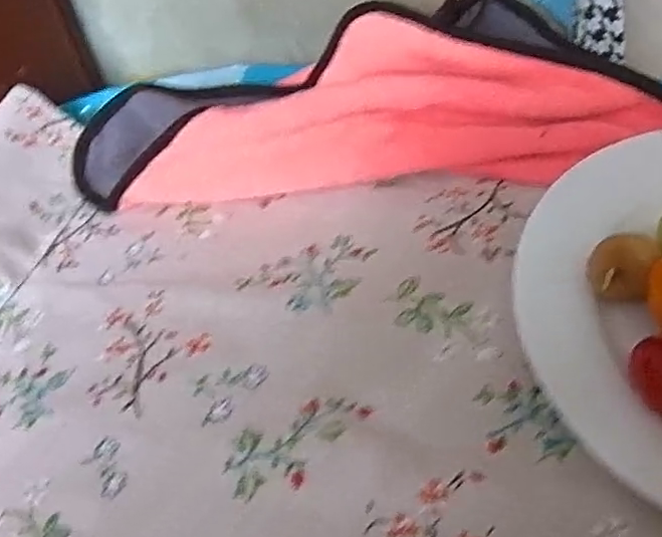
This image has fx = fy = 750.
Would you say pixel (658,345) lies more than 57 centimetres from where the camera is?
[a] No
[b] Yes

a

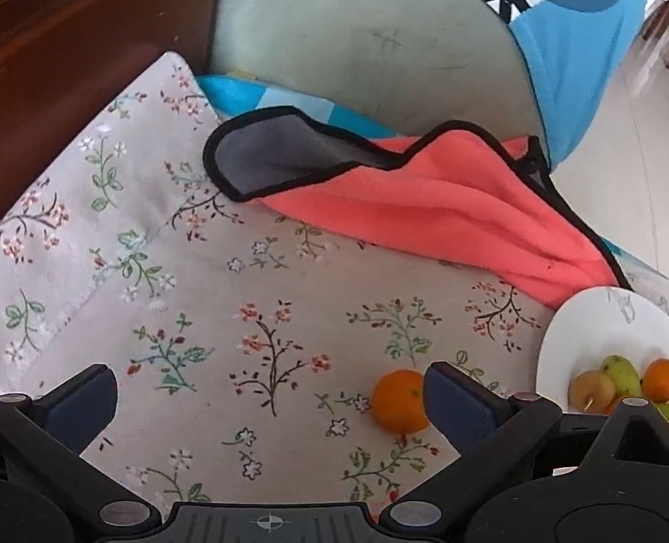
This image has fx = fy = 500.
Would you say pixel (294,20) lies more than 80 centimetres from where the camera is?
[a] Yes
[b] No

b

